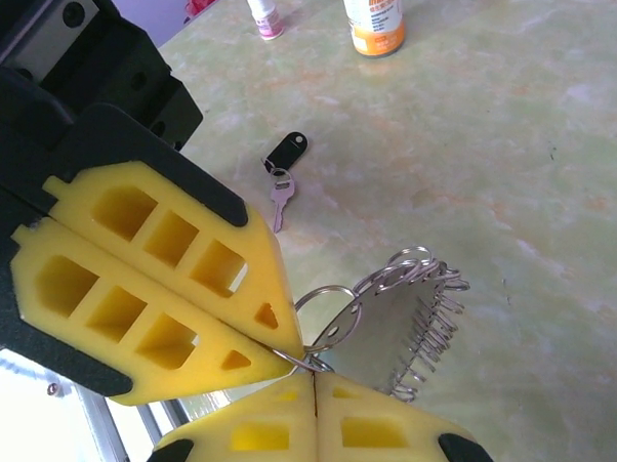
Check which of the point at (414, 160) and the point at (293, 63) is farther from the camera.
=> point at (293, 63)
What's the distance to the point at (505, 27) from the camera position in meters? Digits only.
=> 0.382
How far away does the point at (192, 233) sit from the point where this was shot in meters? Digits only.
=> 0.091
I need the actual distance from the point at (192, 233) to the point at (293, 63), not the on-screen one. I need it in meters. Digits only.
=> 0.408
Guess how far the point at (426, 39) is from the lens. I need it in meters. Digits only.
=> 0.406
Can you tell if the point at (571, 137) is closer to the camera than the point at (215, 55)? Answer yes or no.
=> Yes
